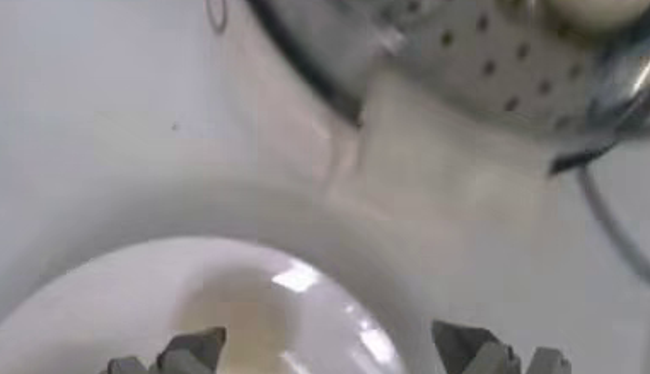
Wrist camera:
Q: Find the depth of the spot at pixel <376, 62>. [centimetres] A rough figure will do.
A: Around 23 cm.
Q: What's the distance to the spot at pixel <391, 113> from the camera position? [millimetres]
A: 227 mm or so.
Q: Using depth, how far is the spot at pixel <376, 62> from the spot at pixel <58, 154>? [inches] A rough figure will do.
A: Around 10 in.
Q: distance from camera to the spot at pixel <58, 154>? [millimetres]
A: 377 mm, roughly.
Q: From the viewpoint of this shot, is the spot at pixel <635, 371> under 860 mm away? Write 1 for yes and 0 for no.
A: 1
